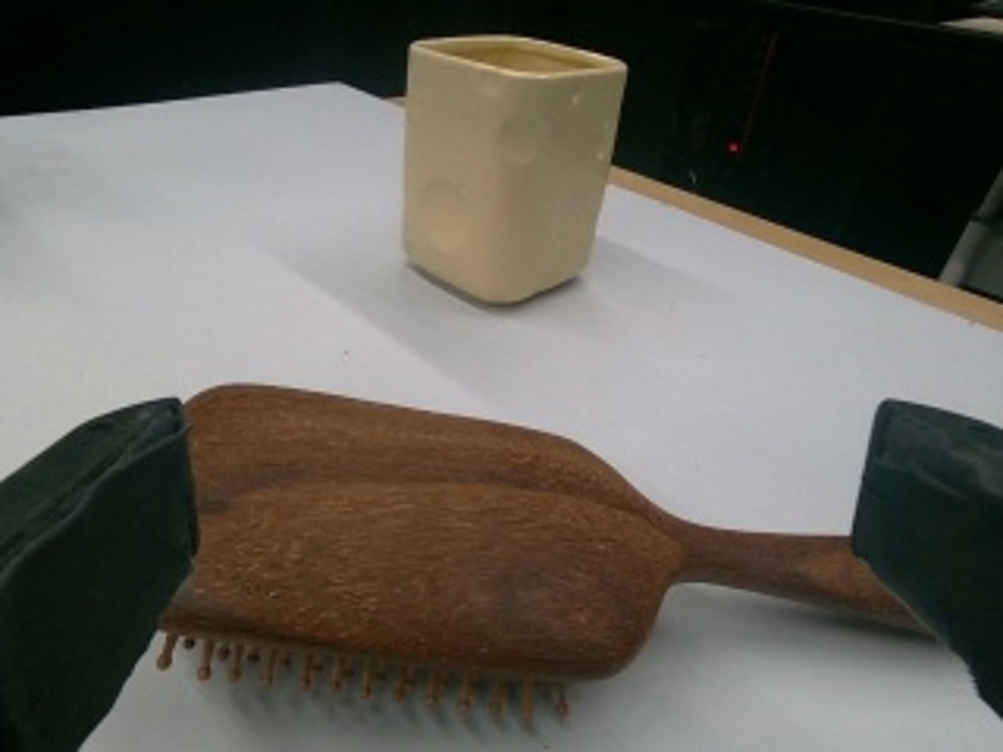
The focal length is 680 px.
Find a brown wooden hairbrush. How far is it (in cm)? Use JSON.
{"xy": [437, 556], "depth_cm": 15.5}
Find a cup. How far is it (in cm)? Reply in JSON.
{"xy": [512, 98], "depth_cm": 27.4}
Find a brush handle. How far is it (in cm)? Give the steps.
Pixel: (797, 568)
Edge pixels: (795, 599), (808, 537)
Size in the image = √((808 - 795)² + (599 - 537)²) = 63 px
Physical size ≈ 1.7 cm
Distance = focal length · physical size / size in the image = 680 · 1.7 / 63 = 18.3 cm
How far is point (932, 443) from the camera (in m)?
0.075
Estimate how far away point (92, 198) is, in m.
0.408
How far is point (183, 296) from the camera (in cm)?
32.3
